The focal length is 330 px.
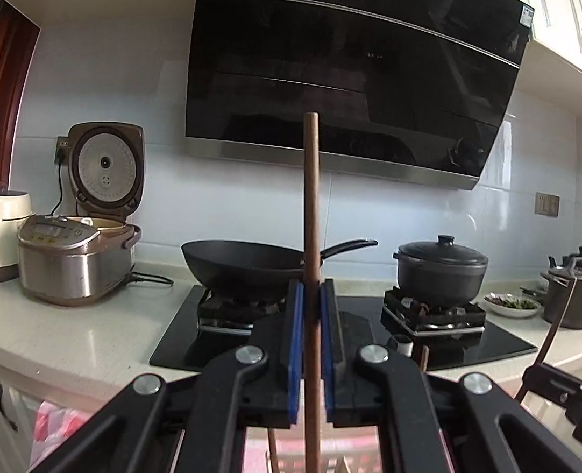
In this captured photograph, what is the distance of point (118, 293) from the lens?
29.65 inches

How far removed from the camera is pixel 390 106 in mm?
795

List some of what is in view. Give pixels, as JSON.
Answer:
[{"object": "upright brown chopstick", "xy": [311, 285]}]

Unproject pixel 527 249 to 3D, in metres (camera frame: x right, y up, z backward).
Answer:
(0.976, -0.077, -1.128)

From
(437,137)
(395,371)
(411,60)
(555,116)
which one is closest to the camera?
(395,371)

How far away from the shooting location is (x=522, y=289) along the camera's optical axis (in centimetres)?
102.7

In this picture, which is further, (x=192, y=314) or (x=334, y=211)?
(x=334, y=211)

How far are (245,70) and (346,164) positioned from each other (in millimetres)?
375

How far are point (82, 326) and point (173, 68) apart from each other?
30.74 inches

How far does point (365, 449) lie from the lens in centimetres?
27.7

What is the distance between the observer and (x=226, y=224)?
38.74 inches

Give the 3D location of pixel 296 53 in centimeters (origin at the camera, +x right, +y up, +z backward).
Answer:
(0.9, 43.2, -70.4)

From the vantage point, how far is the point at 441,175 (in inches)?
36.64

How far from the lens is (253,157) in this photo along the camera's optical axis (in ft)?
2.874

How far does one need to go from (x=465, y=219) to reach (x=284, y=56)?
0.826 metres

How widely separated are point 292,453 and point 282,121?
0.739 meters

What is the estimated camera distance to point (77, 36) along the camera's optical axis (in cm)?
82.8

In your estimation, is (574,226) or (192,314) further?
(574,226)
